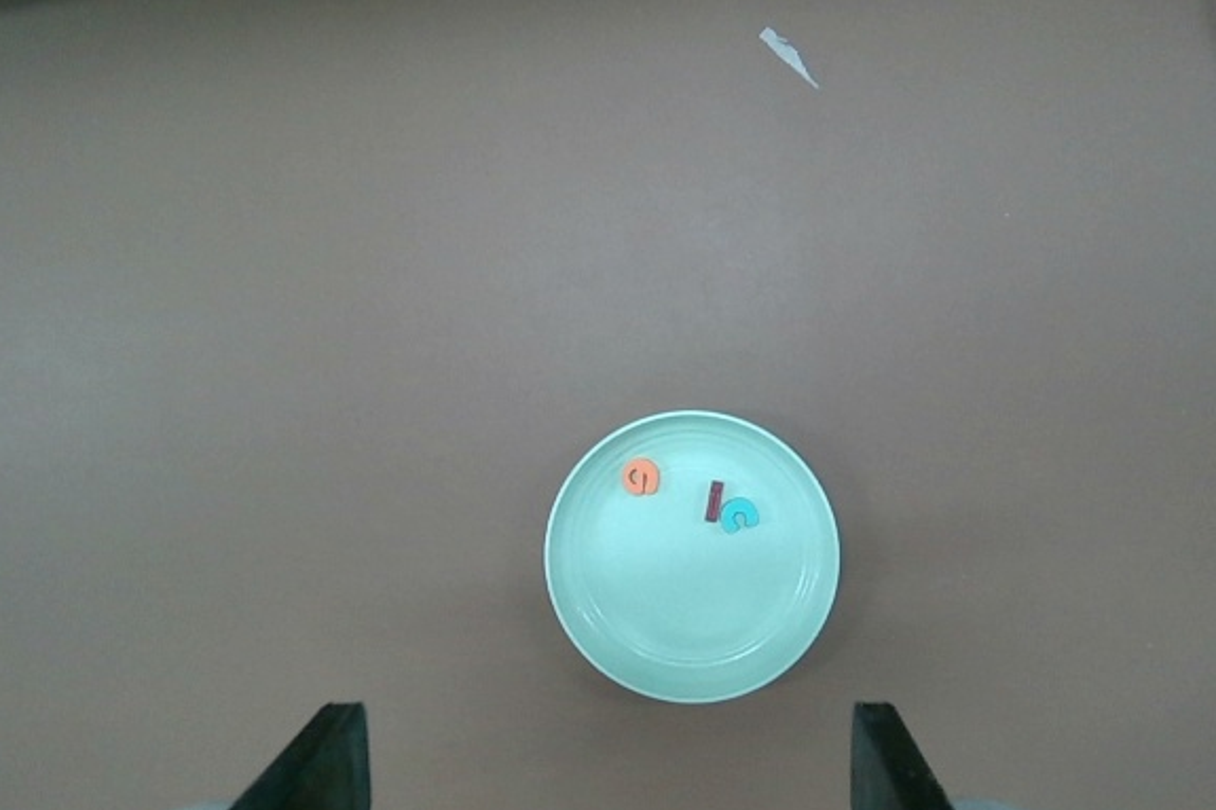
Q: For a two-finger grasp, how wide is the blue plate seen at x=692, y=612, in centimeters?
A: 19.7 cm
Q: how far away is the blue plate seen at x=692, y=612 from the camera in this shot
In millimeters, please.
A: 566 mm
